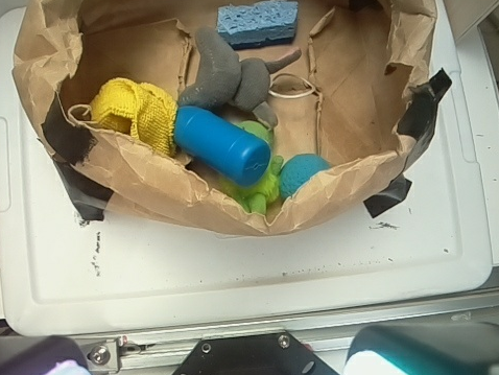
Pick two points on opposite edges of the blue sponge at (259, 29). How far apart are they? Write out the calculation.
Real span ≈ 3.3 cm
Edges: (255, 4), (262, 47)
Span in pixels = √((262 − 255)² + (47 − 4)²) = 44 px
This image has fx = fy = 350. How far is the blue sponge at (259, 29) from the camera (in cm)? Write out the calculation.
Distance from the camera = focal length × real span / span in pixels = 350 × 3.3 / 44 = 26.2 cm
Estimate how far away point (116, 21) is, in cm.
28.7
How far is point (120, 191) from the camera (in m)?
0.177
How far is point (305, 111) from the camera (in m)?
0.277
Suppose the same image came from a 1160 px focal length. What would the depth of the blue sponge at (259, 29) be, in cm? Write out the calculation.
Distance from the camera = focal length × real span / span in pixels = 1160 × 3.3 / 44 = 87.0 cm
